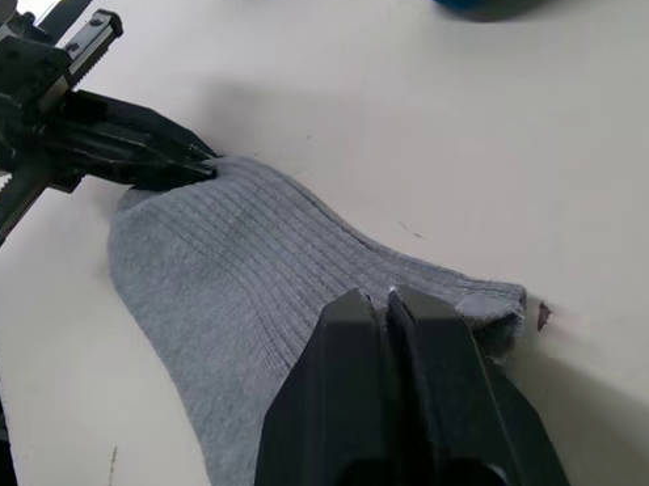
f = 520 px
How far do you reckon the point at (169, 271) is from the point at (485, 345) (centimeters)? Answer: approximately 13.1 cm
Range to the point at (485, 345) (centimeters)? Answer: approximately 11.5 cm
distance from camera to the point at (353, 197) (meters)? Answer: approximately 0.172 m
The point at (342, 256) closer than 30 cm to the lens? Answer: yes
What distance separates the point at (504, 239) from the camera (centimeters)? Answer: approximately 13.0 cm
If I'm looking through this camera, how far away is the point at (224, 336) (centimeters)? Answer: approximately 16.7 cm
